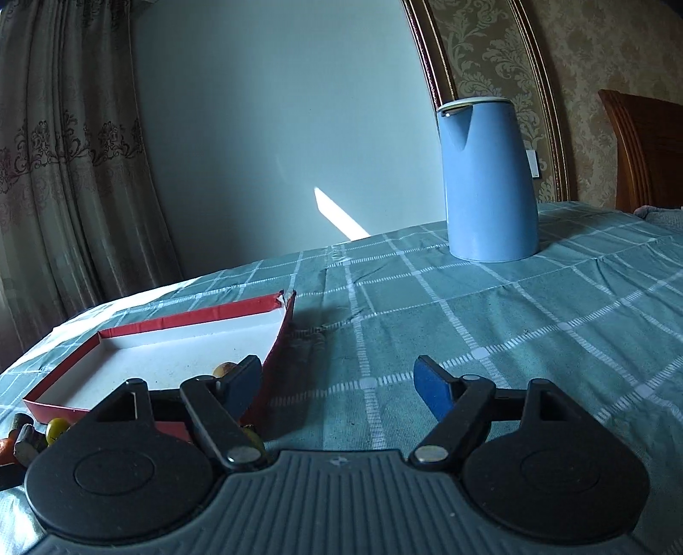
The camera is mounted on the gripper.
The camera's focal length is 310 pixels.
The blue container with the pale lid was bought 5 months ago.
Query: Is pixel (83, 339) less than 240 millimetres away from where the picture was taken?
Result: Nope
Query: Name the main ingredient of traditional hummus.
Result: Chickpeas
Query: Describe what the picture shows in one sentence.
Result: A black gripper reaches over a table with a checked cloth, on which stand a blue jug-like kettle and a shallow red-edged box with a white inside, with a curtain and a wooden chair in the background.
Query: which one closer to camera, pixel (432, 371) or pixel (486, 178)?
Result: Pixel (432, 371) and pixel (486, 178) differ in depth, and the closer of them is pixel (432, 371).
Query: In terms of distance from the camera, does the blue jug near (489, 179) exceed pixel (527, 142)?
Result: Nope
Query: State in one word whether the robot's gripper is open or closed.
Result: Open
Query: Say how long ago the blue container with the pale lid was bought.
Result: 5 months ago
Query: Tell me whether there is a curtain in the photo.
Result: Yes, a patterned curtain hangs on the left.
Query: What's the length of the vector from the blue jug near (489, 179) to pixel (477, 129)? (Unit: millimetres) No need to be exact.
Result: The segment joining the blue jug near (489, 179) and pixel (477, 129) has a length of 70 millimetres.
